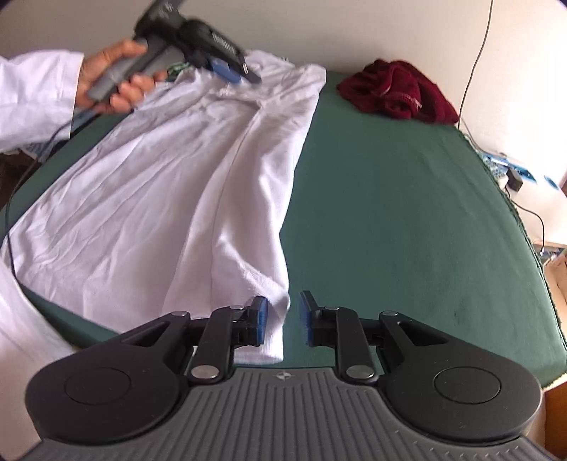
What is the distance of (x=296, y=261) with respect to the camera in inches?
10.35

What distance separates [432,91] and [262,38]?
18.69 inches

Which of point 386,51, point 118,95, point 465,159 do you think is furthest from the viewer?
point 386,51

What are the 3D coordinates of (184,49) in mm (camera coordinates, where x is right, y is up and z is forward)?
(-114, 206, 224)

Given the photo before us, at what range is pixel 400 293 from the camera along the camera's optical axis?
9.59 inches

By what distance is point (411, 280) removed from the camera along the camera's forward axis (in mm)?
254

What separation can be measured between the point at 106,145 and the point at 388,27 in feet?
2.421

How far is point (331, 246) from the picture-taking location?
0.278 m

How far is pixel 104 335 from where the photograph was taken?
185 mm

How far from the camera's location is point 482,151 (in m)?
0.707

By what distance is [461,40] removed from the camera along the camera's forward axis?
47.4cm

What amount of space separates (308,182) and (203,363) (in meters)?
0.307

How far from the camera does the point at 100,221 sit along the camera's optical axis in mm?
268

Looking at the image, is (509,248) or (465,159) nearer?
(509,248)

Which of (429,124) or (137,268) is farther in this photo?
(429,124)

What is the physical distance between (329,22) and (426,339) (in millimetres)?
767

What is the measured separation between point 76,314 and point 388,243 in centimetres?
34.5

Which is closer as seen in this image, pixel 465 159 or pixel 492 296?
pixel 492 296

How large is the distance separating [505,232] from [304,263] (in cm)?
33.6

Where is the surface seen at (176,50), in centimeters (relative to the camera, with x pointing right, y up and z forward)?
(-12.3, 20.6, 22.3)

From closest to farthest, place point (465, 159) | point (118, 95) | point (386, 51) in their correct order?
1. point (118, 95)
2. point (465, 159)
3. point (386, 51)

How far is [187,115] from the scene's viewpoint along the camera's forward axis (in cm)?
43.5

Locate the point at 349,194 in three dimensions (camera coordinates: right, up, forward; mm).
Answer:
(81, 54, 336)
